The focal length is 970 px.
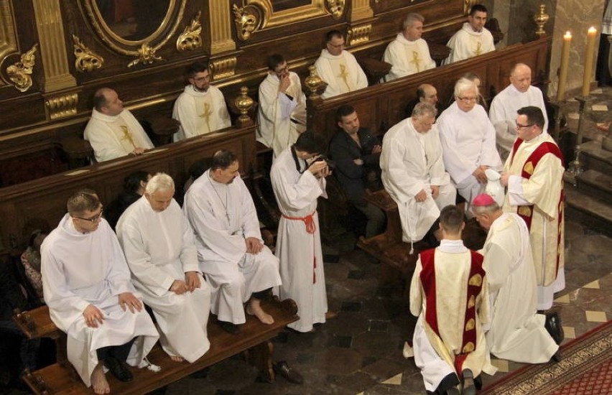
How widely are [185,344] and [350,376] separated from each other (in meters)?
1.31

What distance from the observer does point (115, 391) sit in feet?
20.6

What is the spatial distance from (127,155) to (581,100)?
4346mm

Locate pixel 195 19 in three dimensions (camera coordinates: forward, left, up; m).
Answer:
(9.03, 1.03, 1.66)

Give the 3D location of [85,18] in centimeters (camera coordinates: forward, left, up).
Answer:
(831, 189, 154)

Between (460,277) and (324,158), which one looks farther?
(324,158)

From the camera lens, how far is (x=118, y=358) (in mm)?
6395

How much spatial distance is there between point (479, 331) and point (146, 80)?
4008 millimetres

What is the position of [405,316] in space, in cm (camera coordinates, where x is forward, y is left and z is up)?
(785, -81, -96)

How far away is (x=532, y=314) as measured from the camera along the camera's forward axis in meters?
7.21

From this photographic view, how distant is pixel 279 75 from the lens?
9.23 m

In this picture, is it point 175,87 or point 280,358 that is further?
point 175,87

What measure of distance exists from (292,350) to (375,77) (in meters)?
3.73

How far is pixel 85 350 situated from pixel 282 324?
1.44 meters

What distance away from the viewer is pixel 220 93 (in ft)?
29.9

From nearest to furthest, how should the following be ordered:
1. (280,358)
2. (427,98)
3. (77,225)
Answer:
(77,225), (280,358), (427,98)

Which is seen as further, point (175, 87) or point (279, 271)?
point (175, 87)

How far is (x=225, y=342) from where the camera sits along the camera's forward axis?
6805mm

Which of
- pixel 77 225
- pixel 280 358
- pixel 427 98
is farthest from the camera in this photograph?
pixel 427 98

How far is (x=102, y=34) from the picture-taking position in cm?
842

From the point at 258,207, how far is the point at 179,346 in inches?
89.7

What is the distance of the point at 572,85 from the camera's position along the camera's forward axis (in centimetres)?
1164

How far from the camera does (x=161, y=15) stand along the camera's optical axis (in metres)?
8.81
